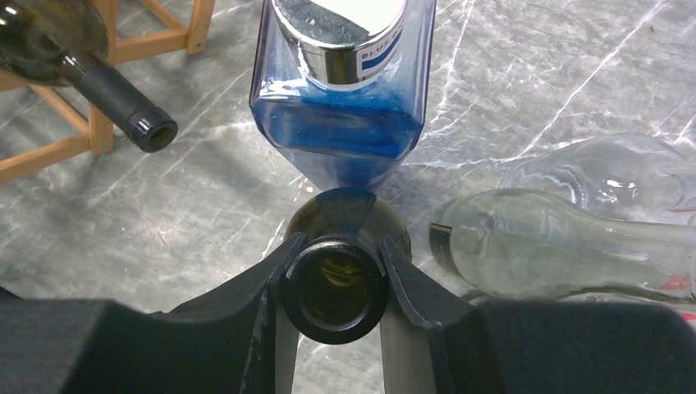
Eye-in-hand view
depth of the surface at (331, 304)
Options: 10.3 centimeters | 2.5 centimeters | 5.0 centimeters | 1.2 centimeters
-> 10.3 centimeters
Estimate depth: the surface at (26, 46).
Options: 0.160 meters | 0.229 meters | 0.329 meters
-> 0.229 meters
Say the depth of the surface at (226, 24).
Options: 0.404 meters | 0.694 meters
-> 0.404 meters
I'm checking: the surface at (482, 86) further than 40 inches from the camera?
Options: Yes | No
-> No
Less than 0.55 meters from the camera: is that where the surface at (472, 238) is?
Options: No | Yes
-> Yes
